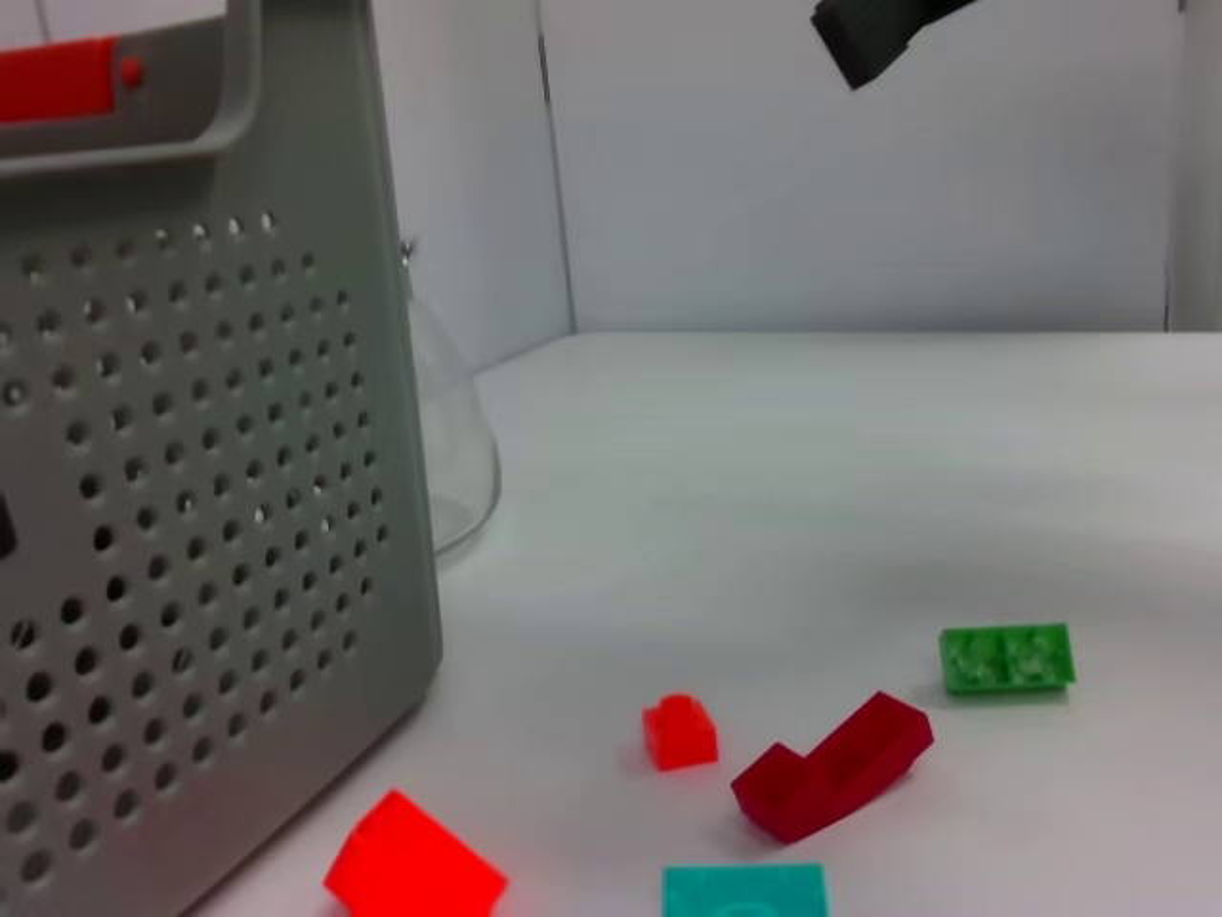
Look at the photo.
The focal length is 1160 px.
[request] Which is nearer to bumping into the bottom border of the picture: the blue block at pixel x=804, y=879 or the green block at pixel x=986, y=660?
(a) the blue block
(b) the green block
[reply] (a)
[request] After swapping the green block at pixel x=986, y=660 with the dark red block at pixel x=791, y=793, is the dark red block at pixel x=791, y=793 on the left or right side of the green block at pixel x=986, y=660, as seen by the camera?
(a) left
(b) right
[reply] (b)
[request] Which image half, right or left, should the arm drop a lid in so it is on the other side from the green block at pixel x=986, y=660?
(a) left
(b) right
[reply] (a)
